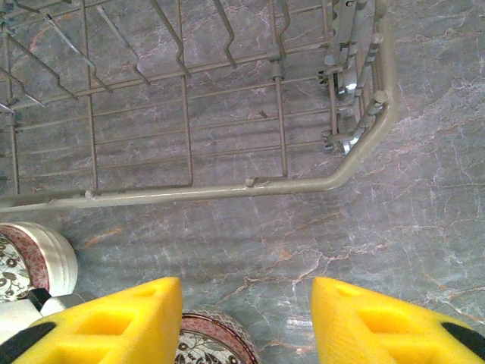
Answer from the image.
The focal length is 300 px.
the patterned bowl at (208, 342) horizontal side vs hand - Left.
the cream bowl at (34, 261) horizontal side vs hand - Left.
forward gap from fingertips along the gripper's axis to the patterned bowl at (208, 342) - 2.8 in.
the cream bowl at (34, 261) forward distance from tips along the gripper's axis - 5.7 in.
